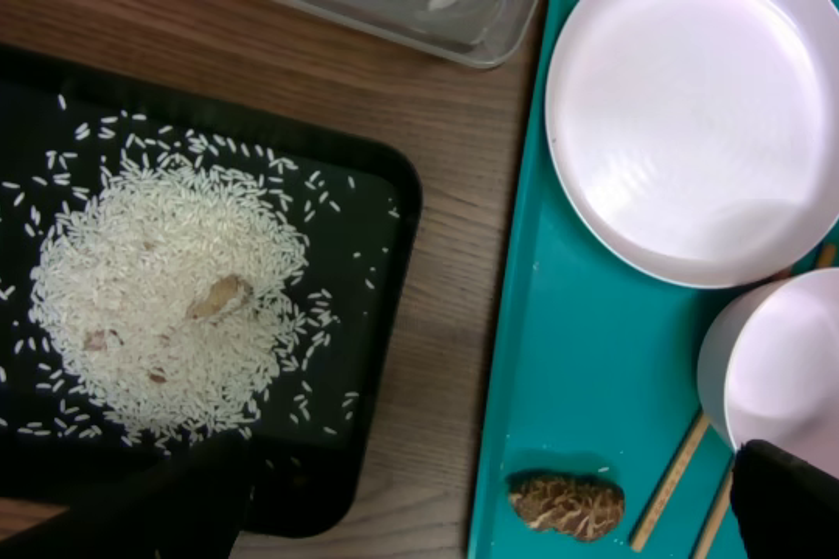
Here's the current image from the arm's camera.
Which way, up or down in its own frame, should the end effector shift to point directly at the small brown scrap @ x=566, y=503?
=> The gripper should go down.
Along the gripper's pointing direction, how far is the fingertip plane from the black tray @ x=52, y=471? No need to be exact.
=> Around 10 centimeters forward.
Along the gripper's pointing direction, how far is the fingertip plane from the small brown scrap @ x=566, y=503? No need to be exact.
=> Around 11 centimeters forward.
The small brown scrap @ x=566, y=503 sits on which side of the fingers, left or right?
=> The small brown scrap @ x=566, y=503? right.
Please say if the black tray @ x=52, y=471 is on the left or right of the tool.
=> From what I can see, left.
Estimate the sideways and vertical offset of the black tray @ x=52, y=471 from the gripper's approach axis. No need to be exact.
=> You'd move 21 centimeters left and 12 centimeters down.
